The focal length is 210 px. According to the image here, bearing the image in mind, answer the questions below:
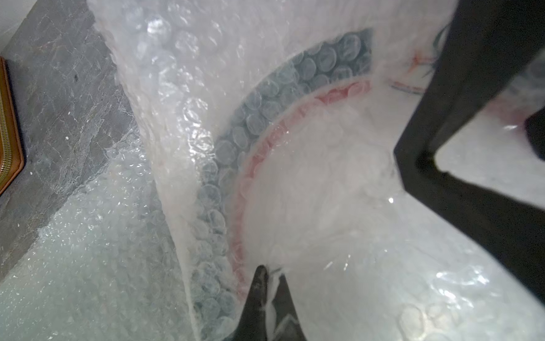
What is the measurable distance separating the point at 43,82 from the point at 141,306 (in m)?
0.276

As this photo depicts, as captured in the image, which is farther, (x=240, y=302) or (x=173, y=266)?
(x=173, y=266)

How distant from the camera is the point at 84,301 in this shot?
0.559ft

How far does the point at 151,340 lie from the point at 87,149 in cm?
16.8

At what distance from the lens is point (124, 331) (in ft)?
0.506

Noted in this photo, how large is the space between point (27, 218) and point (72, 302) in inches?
4.54

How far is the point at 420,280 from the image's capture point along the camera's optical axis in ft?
0.320

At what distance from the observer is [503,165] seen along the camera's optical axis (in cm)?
8.8

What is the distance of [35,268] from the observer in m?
0.199

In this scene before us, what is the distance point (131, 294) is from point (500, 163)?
232 mm

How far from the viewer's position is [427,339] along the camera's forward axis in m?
0.094

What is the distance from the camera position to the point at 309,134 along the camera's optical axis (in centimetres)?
11.9

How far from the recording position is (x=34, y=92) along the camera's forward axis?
0.244 meters

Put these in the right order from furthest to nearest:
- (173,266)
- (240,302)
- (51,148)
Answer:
(51,148) > (173,266) > (240,302)

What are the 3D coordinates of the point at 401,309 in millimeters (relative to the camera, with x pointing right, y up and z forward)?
(61, -61, 100)

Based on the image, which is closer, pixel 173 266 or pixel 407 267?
pixel 407 267

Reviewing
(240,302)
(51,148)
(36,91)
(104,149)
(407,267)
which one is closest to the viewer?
(407,267)

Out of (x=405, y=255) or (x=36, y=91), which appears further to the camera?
(x=36, y=91)

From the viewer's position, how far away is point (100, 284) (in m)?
0.166

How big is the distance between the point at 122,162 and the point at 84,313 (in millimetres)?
120

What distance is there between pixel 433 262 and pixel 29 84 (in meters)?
0.434

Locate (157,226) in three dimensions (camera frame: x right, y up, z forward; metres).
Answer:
(-0.086, -0.039, 0.154)

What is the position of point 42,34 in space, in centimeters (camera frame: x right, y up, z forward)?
(-29.6, 16.4, 25.6)
